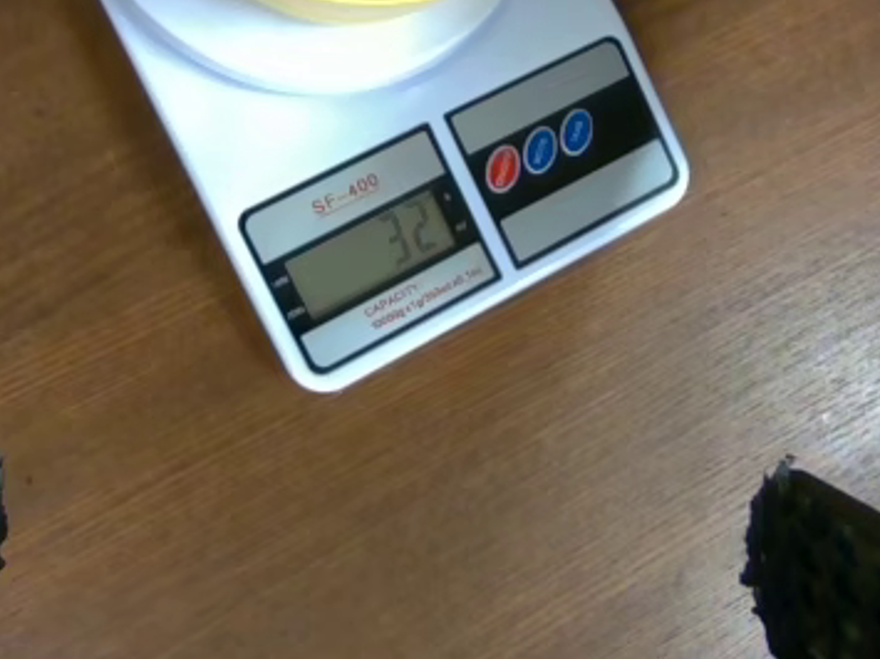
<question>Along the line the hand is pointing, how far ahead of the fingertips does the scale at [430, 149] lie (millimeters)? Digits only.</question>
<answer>171</answer>
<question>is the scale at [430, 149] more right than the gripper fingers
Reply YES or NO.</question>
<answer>YES</answer>
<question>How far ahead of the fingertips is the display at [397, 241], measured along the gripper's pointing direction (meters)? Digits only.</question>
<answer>0.156</answer>
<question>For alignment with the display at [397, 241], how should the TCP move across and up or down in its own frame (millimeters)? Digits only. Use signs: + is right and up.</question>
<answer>[3, -46]</answer>
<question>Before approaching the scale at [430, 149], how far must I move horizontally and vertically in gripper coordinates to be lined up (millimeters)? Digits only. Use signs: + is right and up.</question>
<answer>[13, -21]</answer>
